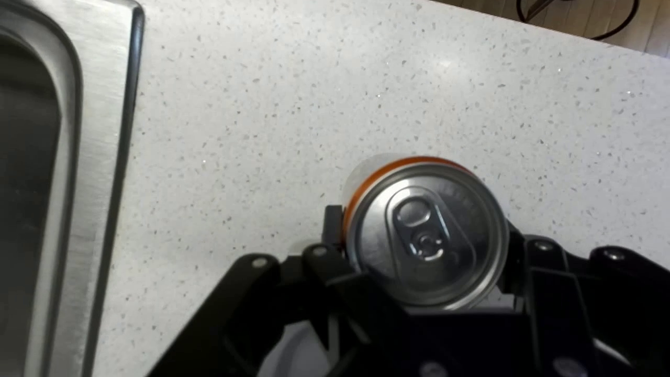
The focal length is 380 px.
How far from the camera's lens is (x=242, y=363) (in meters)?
0.083

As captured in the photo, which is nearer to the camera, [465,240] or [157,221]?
[465,240]

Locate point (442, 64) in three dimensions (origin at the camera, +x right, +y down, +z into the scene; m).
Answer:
(0.066, -0.078, 0.241)

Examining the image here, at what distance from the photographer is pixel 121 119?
242mm

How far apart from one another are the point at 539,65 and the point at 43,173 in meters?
0.323

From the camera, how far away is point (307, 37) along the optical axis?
240mm

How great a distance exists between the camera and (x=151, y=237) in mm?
256

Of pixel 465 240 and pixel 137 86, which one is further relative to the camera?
pixel 137 86

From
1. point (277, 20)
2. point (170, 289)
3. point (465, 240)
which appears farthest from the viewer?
point (170, 289)

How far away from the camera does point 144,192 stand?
25.3 centimetres

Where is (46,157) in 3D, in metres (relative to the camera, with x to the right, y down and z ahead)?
(-0.186, -0.020, 0.246)

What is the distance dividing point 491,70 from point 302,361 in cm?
22.8

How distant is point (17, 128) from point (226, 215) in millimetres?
143

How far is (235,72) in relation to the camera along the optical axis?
24.3 centimetres

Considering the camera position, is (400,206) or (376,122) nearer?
(400,206)

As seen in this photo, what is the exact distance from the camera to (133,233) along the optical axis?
0.256 metres

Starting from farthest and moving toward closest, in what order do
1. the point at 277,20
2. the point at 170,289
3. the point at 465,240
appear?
the point at 170,289, the point at 277,20, the point at 465,240

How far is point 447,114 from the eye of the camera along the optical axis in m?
0.245

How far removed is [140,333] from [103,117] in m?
0.147

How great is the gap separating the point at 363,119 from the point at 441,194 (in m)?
0.127

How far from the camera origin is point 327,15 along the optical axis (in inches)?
9.37

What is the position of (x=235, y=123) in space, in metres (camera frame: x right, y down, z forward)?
(-0.066, -0.042, 0.247)

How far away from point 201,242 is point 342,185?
10.2 cm
